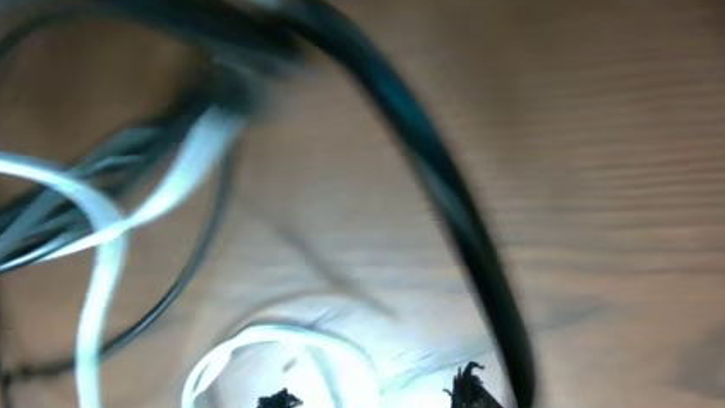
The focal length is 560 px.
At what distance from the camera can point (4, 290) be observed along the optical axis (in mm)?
279

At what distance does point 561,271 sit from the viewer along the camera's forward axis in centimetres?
24.6

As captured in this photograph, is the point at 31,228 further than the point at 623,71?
Yes

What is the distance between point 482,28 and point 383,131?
0.061m

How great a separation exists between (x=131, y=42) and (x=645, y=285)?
0.259m

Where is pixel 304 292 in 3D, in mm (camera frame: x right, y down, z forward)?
(-27, 42, 260)

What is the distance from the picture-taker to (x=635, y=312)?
0.796 ft

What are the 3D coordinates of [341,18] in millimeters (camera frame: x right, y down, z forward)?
(-9, -82, 253)

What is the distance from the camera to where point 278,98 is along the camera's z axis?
0.258 metres

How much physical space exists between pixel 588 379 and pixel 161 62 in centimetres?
24.5

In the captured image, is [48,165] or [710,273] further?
[48,165]

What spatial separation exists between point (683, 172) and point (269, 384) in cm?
20.9

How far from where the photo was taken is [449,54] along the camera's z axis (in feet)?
0.814

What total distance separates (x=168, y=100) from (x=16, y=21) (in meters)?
0.087

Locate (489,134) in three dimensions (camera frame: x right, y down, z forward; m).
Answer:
(0.056, -0.030, 0.247)

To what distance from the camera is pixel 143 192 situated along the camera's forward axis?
0.879 ft

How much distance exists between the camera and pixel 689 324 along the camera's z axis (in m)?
0.240

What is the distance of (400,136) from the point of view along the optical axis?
252 millimetres

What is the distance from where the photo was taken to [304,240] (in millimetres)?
260

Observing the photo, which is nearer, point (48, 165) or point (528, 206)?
point (528, 206)

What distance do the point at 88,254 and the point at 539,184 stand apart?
0.716 feet
